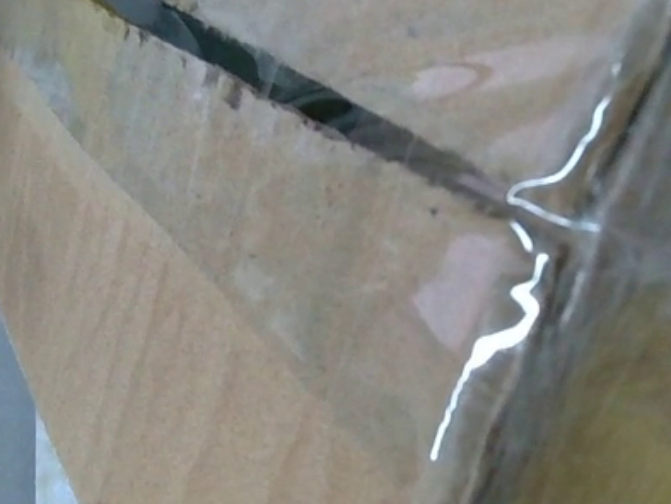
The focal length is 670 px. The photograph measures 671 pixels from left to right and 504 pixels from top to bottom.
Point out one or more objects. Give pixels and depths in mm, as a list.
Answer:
- box (253, 390): 75 mm

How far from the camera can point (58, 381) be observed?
0.117 meters

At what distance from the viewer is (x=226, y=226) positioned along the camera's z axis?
0.081m

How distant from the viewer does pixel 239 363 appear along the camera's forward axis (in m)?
0.077

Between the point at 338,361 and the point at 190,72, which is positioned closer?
the point at 338,361

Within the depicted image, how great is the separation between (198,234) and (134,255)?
0.057 feet

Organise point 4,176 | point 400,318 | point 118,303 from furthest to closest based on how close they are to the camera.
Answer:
point 4,176 > point 118,303 > point 400,318

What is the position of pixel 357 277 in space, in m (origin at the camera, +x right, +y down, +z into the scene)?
(0.002, 0.002, 0.064)

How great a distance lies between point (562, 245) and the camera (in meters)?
0.049

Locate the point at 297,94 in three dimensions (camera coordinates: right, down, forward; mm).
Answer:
(-4, -17, 74)

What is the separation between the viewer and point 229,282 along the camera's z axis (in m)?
0.080

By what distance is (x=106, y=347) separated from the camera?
10.3 cm

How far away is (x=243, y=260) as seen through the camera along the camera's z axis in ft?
0.256

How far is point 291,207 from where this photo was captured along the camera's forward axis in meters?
0.072

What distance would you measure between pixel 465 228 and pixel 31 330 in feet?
0.327

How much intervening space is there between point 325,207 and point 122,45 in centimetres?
5.6

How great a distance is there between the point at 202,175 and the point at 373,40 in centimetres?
3.0

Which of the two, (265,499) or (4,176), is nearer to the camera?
(265,499)
